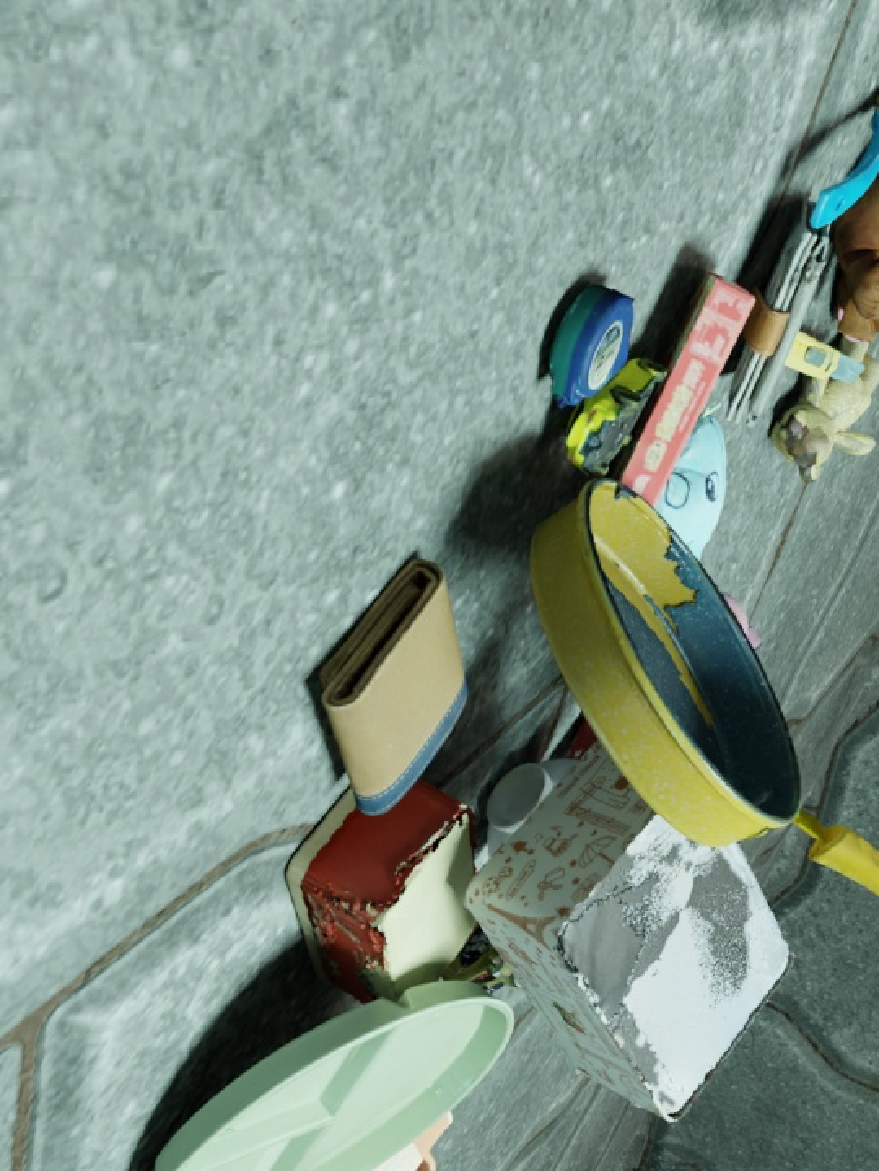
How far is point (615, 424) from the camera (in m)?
0.774
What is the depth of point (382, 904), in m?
0.780
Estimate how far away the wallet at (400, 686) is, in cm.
71.8
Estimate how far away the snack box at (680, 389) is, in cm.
84.9
